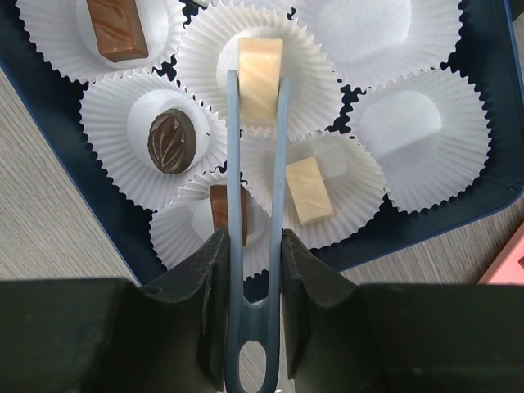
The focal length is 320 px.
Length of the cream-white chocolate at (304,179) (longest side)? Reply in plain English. I'd put the cream-white chocolate at (304,179) at 3.4 centimetres.
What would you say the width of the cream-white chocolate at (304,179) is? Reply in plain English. Something like 1.8 centimetres.
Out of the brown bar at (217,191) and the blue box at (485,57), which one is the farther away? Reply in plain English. The brown bar is deeper.
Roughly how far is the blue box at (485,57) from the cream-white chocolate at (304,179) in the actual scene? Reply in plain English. ~9.6 centimetres
